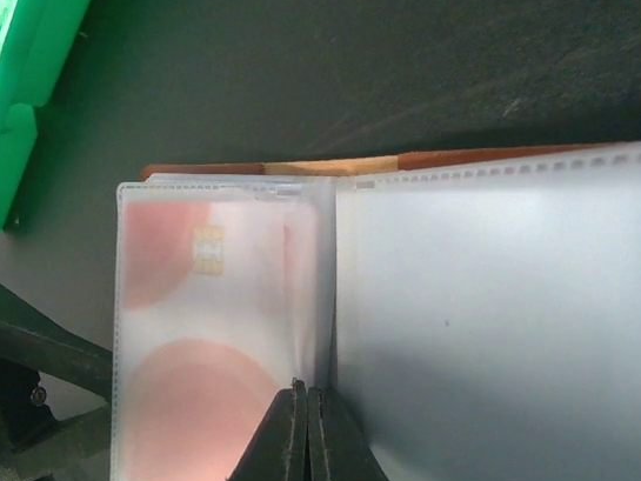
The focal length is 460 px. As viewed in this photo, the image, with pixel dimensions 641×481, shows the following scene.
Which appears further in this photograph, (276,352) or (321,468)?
(276,352)

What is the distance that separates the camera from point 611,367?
0.06 m

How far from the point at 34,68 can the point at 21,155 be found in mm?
73

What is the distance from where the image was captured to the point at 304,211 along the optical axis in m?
0.09

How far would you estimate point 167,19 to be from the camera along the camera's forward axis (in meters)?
0.16

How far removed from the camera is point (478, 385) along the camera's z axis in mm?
75

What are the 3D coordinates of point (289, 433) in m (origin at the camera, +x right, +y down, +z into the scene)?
(-0.005, 0.031, 0.072)

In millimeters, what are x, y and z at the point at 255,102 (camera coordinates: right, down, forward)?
(-17, -36, 121)

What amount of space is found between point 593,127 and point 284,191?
0.06 metres

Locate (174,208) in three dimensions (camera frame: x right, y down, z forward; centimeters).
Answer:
(-3.5, -0.8, 10.9)

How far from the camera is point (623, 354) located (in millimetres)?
63

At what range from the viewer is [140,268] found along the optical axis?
0.11m

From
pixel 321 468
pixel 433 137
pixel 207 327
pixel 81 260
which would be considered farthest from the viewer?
pixel 81 260

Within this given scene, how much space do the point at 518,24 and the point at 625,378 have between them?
0.182 feet

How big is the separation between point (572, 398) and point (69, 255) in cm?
21.7

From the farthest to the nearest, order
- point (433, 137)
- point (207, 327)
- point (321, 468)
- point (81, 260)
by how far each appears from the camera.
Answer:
point (81, 260) → point (207, 327) → point (433, 137) → point (321, 468)

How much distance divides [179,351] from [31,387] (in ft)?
0.25

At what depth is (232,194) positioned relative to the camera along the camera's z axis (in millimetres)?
102

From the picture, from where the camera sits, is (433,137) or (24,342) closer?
(433,137)

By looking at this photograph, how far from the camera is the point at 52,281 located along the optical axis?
23.2 centimetres

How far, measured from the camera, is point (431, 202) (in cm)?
8.0

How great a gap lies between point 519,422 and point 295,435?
1.35 inches

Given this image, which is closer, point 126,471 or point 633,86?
point 633,86
